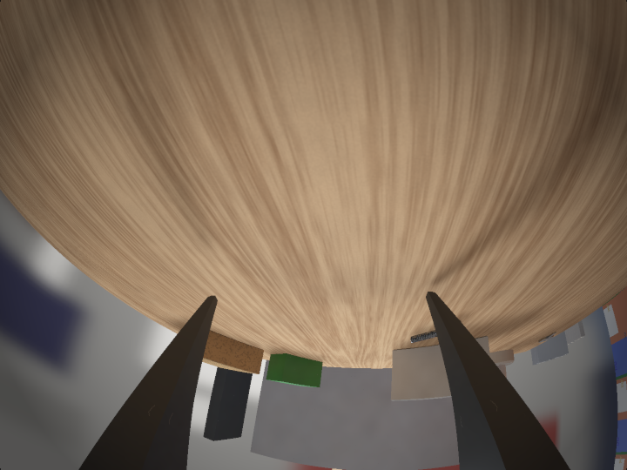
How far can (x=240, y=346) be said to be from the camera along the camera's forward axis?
27.6 centimetres

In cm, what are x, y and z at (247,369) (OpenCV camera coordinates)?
(-8.4, 17.2, 27.0)

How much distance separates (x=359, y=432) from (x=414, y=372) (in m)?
0.54

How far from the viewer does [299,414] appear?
59.0cm

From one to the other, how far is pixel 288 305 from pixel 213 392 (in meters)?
2.23

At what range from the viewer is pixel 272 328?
0.647 feet

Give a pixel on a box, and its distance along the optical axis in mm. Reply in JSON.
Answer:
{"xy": [232, 354], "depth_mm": 263}

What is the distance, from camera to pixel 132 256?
0.13 m

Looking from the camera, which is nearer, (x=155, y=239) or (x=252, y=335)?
(x=155, y=239)

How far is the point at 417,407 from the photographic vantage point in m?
0.53

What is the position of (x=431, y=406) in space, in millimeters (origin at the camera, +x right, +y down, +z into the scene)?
(340, 493, 522)

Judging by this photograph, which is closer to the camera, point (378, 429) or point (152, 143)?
point (152, 143)

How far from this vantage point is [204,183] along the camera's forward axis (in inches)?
2.81

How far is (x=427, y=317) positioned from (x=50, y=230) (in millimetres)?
320

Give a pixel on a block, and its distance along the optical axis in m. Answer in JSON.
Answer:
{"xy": [421, 372], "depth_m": 0.191}

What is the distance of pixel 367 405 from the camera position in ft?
1.88

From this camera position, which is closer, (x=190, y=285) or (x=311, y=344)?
(x=190, y=285)

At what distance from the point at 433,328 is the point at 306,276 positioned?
118mm

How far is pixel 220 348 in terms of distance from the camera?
0.26 m
